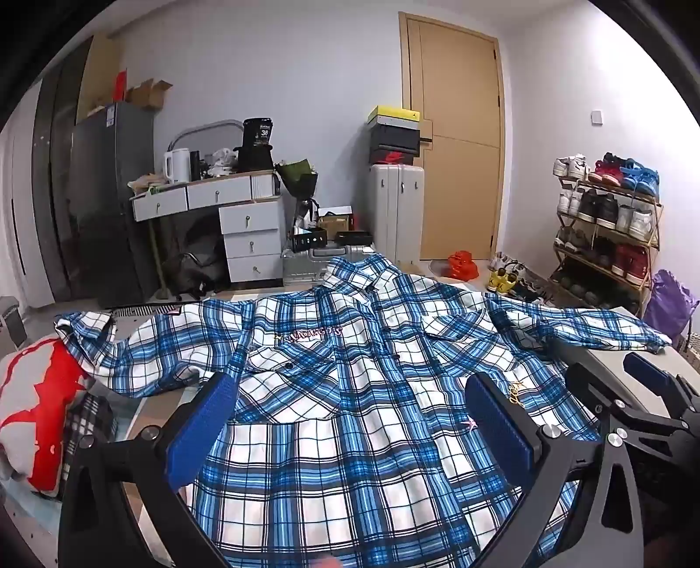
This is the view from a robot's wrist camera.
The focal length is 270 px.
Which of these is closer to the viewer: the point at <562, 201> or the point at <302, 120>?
The point at <562, 201>
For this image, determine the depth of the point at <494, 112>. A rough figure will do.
1.6 meters
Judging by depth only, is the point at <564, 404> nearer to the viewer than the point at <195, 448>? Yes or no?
No
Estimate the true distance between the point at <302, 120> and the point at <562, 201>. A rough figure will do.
1.7 meters
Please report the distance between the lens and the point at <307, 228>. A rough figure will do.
1.3 meters
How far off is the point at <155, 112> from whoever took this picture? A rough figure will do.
1.2 meters
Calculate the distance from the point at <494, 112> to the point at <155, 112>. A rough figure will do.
2.7 meters
